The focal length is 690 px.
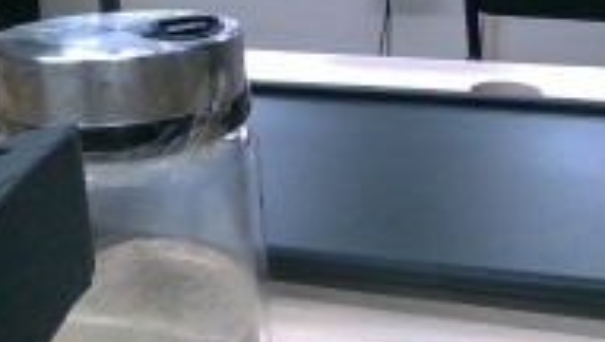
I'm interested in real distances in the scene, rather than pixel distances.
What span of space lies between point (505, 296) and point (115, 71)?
0.179 m

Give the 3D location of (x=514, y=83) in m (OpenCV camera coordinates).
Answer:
(0.160, -0.066, 0.506)

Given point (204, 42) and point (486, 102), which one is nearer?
point (204, 42)

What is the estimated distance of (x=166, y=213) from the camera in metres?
0.154

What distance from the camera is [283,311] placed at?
263 millimetres

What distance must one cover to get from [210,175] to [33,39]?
0.170ft

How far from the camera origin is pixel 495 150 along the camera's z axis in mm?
368

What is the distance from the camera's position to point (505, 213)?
302 mm

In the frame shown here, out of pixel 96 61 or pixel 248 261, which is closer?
pixel 96 61

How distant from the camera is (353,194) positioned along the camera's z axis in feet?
1.063

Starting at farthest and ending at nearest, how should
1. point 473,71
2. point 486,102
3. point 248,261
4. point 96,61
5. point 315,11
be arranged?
point 315,11 → point 473,71 → point 486,102 → point 248,261 → point 96,61

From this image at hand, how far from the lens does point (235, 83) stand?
15.8 cm

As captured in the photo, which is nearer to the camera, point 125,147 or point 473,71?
point 125,147

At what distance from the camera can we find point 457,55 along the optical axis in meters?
1.683

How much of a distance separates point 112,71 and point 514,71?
45.7 centimetres

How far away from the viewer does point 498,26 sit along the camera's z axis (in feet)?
5.356

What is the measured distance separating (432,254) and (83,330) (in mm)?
149

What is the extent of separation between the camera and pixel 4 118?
15.6 centimetres

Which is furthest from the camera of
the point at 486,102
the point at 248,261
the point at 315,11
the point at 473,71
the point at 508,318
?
the point at 315,11

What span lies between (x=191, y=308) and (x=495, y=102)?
1.022ft

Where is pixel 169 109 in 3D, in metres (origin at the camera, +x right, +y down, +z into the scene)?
(-0.028, -0.013, 0.145)

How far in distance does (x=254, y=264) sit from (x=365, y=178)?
16.7cm

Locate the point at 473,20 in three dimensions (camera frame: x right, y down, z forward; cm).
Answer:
(28.0, -24.6, 109.1)
